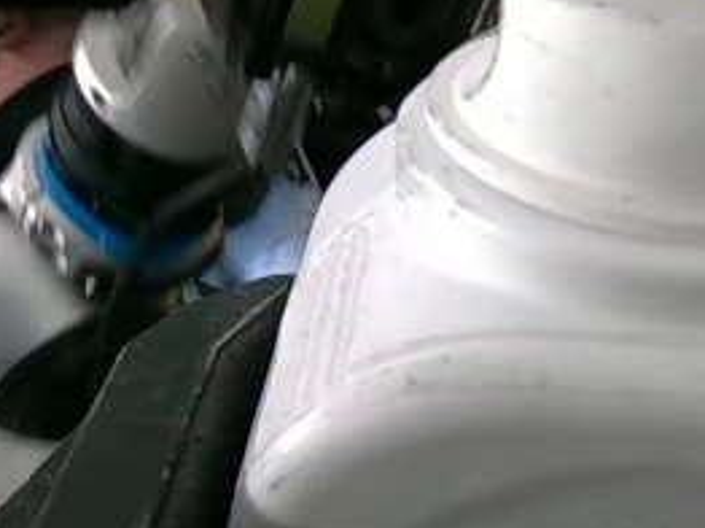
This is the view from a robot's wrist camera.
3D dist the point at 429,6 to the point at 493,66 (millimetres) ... 107
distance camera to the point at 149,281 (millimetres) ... 332
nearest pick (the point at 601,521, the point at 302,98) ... point at 601,521
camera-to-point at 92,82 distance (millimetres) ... 289
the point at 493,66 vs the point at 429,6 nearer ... point at 493,66
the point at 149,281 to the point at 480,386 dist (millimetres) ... 279
